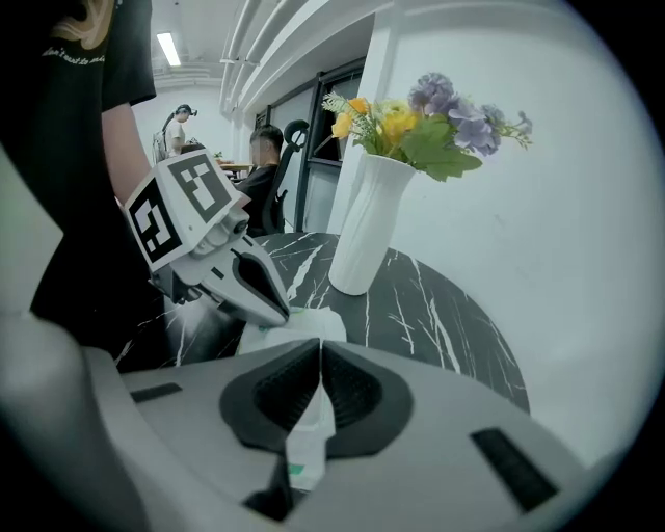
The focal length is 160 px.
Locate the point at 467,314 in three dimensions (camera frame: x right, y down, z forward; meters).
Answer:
(0.349, 0.123, 0.305)

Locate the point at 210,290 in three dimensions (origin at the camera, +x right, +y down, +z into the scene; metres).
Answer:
(-0.103, 0.022, 0.118)

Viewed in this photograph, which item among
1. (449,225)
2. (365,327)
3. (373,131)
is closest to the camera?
(373,131)

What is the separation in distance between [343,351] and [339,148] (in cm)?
175.4

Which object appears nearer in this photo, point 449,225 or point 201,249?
point 201,249

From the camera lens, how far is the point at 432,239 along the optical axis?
45.6cm

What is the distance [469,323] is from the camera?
0.281 meters

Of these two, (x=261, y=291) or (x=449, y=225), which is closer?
(x=261, y=291)

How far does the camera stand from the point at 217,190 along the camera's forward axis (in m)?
0.115

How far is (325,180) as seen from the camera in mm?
1287

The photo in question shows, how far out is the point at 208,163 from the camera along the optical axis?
0.105 m

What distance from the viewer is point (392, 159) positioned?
0.172 metres

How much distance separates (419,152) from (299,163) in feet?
4.956

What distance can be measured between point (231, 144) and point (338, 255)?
382.2 centimetres

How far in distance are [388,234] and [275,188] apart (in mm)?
818

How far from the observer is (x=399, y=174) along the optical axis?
18.2cm

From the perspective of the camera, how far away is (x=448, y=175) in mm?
159

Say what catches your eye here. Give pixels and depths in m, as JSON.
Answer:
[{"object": "pack", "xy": [317, 324], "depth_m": 0.183}]
